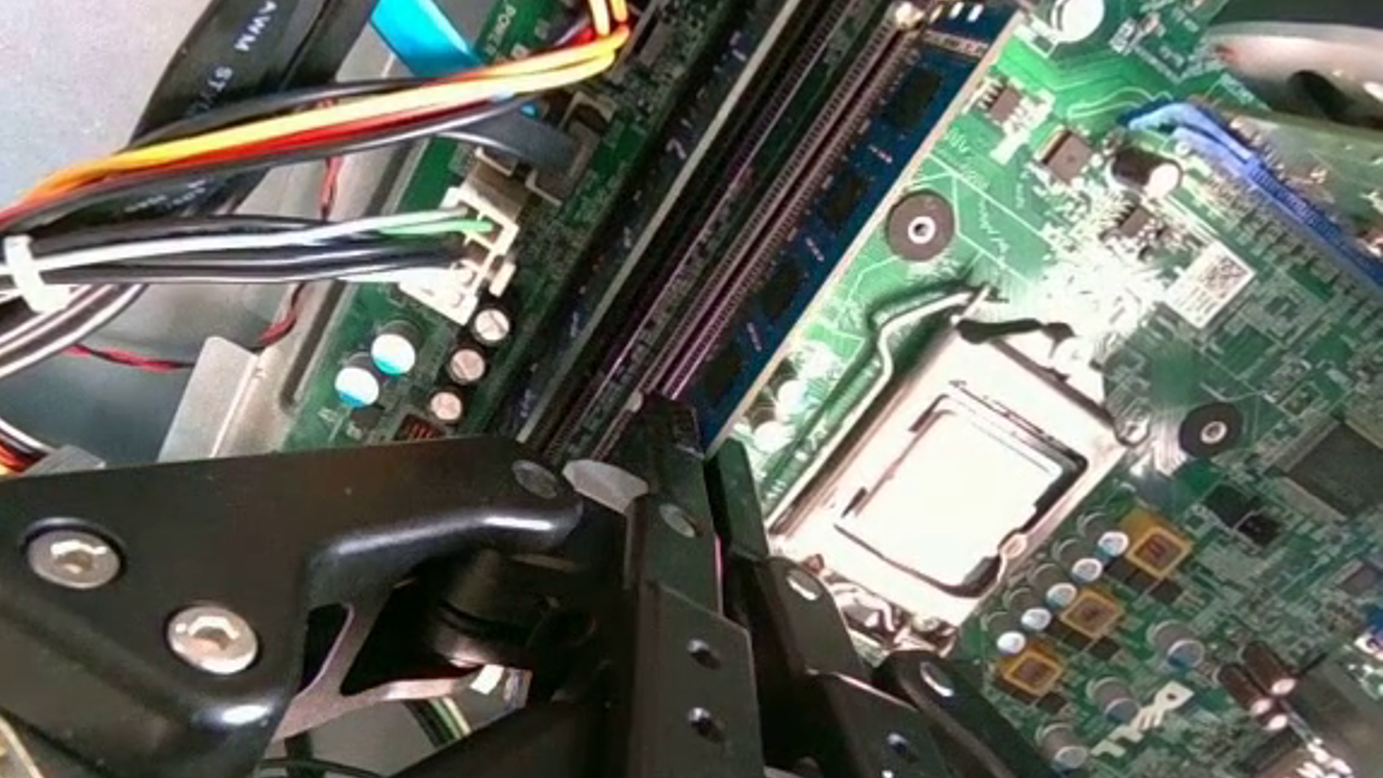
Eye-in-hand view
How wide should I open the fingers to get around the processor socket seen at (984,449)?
5.5 centimetres
